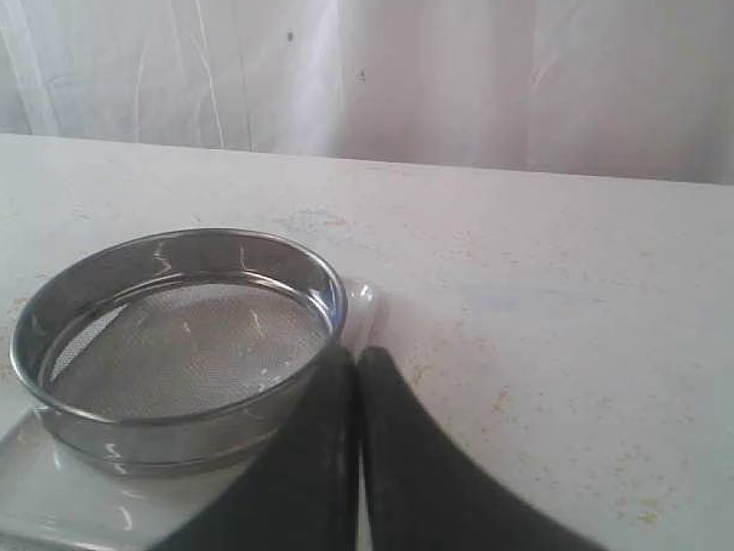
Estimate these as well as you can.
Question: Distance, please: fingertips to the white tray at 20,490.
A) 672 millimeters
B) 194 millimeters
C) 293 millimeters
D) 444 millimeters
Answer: C

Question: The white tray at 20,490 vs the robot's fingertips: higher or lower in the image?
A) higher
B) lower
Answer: B

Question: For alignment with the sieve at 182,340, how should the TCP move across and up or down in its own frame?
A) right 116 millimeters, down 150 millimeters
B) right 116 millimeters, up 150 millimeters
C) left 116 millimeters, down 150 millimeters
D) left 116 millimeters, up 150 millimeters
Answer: C

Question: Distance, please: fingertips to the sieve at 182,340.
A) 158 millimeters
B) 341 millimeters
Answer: B

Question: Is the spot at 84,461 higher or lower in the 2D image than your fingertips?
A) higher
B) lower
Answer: B

